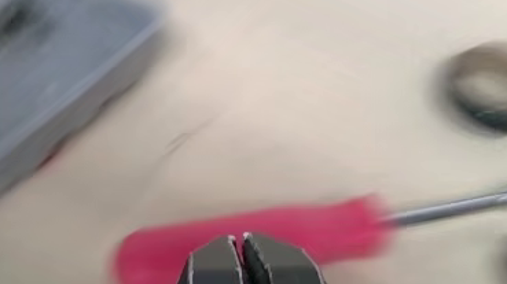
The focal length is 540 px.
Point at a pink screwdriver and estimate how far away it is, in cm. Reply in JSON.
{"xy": [353, 228], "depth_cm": 17.3}
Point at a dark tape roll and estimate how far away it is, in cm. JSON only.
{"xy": [499, 84], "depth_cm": 22.7}
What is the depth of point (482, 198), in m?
0.188
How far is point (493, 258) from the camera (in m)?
0.174
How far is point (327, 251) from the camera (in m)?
0.172
